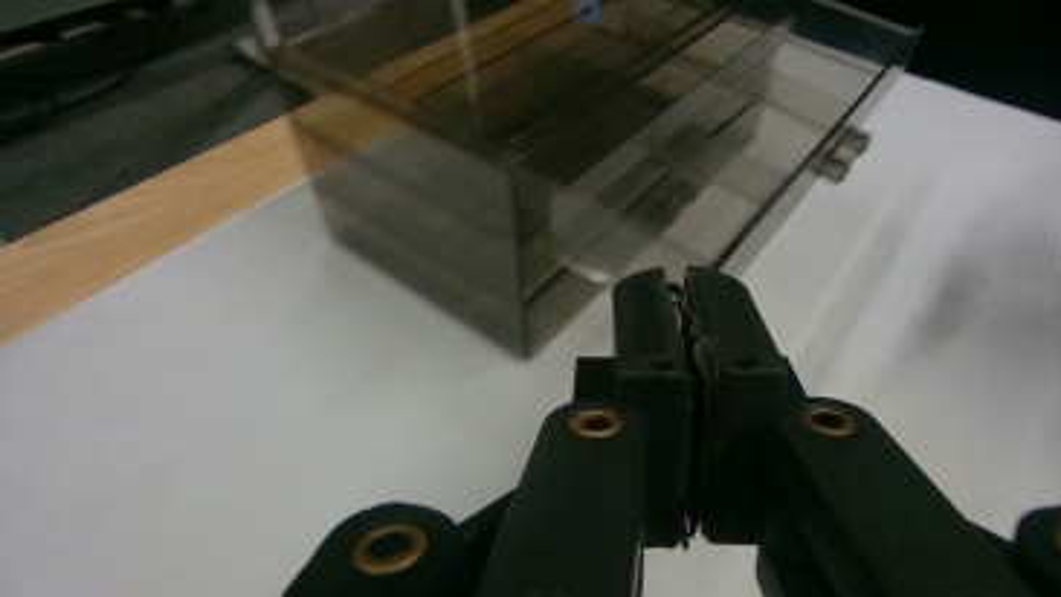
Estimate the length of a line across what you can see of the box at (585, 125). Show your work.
Real size ≈ 29.6 cm
Edge pixels: (332, 231), (859, 12)
Size in pixels = √((859 − 332)² + (231 − 12)²) = 571 px
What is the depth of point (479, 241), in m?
0.246
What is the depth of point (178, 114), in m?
1.466
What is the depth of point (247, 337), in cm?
28.6
